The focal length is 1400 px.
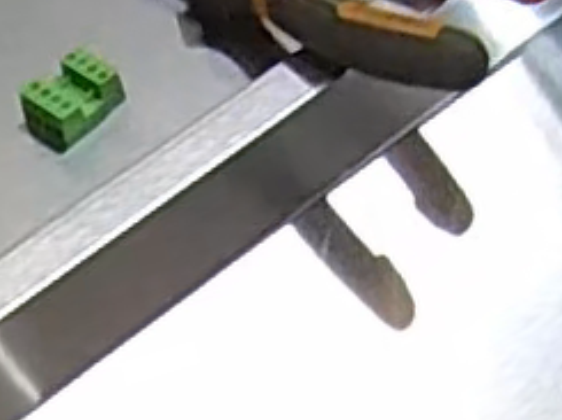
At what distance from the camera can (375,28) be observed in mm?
445

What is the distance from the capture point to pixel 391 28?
44.2cm

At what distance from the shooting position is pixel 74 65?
480mm

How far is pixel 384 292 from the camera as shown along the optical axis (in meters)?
0.572
